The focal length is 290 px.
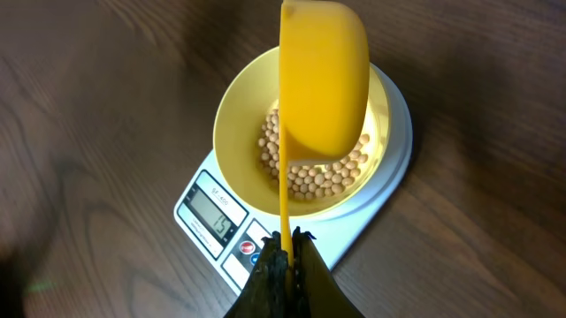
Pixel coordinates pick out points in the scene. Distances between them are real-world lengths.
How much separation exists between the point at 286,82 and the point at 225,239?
0.193 m

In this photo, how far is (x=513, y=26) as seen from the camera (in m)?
0.227

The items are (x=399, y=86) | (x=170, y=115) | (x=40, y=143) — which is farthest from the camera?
(x=40, y=143)

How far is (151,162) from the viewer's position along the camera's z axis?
33.5cm

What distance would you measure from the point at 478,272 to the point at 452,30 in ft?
0.640

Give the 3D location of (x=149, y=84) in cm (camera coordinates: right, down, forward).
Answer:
(-16.8, -9.5, 36.9)

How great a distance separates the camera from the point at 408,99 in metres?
0.243

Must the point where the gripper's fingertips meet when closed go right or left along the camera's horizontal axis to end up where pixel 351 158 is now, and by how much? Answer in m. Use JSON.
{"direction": "right", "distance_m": 0.050}

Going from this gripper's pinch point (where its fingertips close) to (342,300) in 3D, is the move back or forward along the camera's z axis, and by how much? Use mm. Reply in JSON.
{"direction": "back", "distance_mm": 38}

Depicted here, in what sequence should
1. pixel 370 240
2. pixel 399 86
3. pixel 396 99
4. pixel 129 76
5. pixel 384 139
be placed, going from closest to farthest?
pixel 384 139 < pixel 396 99 < pixel 370 240 < pixel 399 86 < pixel 129 76

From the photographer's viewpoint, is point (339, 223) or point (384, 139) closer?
point (384, 139)

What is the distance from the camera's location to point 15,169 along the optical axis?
43.7 cm

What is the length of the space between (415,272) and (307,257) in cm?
17.5

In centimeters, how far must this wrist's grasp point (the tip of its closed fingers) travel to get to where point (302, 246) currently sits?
1.8

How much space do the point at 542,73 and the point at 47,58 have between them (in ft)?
2.152

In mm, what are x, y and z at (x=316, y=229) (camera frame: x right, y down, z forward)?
(28, 55, 221)

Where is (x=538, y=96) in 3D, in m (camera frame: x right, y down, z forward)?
(0.190, -0.045, 0.210)

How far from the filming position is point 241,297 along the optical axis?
6.0 centimetres

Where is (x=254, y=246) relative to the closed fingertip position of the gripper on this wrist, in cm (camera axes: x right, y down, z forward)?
(-2.2, 4.0, 14.6)

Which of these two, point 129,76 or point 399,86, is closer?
point 399,86

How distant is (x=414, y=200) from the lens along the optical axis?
223 mm

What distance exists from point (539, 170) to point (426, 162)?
7.1 cm

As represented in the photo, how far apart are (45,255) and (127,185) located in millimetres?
153

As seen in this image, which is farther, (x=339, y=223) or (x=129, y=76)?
(x=129, y=76)

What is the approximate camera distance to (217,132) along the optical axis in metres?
0.205

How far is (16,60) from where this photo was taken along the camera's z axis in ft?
1.696

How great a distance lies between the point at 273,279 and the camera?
0.066 metres
